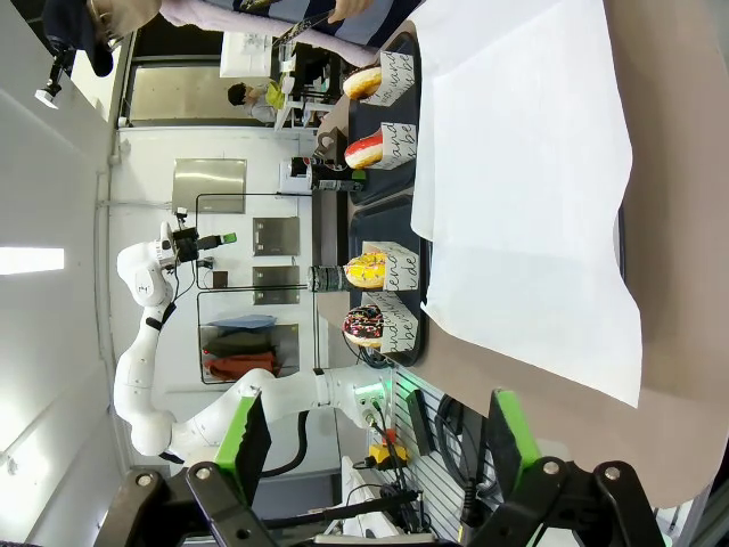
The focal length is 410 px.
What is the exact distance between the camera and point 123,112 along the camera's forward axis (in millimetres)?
3027

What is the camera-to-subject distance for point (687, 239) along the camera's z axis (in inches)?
8.28

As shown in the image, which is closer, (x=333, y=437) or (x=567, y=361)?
(x=567, y=361)

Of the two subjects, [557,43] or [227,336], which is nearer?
[557,43]

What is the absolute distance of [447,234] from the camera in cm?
44.5

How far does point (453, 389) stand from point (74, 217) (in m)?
3.030

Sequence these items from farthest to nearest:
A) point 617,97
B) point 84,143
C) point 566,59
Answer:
point 84,143 > point 566,59 > point 617,97

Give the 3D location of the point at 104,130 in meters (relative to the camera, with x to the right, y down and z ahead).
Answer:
(-2.185, -1.245, 2.750)

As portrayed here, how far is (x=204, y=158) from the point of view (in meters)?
3.416

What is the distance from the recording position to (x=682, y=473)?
7.98 inches

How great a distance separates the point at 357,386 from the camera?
108.4 cm

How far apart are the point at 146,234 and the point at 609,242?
12.252 feet

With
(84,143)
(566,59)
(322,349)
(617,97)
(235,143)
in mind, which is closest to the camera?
(617,97)

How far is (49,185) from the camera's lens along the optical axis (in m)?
2.020

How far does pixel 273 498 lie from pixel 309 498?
1.196ft

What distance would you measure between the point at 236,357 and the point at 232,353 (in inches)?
1.82

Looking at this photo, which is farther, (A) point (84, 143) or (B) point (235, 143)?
(B) point (235, 143)

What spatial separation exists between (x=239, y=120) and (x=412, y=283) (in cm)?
364.4

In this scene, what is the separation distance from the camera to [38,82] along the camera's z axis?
1567 millimetres

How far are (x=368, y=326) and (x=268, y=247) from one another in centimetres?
336.0

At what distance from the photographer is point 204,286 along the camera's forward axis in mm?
3572

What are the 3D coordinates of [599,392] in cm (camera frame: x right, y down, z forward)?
(18.2, 8.8, 28.6)

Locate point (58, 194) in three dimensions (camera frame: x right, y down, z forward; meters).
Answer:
(-2.077, -0.585, 2.165)
